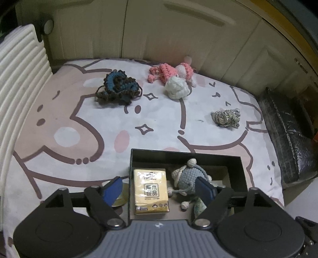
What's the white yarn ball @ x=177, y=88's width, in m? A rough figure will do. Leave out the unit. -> 0.05
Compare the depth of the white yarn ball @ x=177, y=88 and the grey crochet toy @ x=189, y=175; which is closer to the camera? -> grey crochet toy
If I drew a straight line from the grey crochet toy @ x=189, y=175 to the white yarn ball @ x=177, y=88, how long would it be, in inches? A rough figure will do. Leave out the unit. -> 8
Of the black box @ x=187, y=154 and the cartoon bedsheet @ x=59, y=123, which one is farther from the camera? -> cartoon bedsheet
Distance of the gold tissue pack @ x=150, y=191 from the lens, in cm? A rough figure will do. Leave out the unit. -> 22
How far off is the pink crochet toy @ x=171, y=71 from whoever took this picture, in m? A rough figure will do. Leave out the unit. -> 0.35
